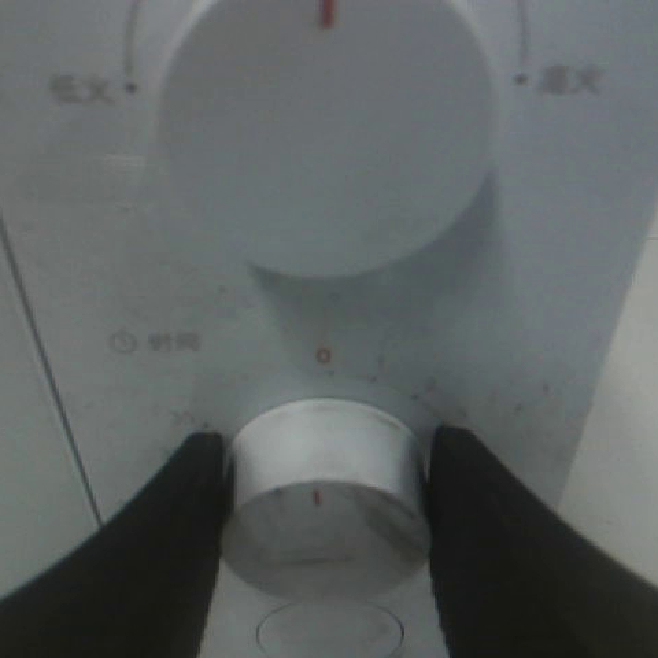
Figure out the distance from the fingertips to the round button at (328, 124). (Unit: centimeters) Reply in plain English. The Euclidean distance from the gripper fingertips to the round button at (328, 124) is 7.0 centimeters.
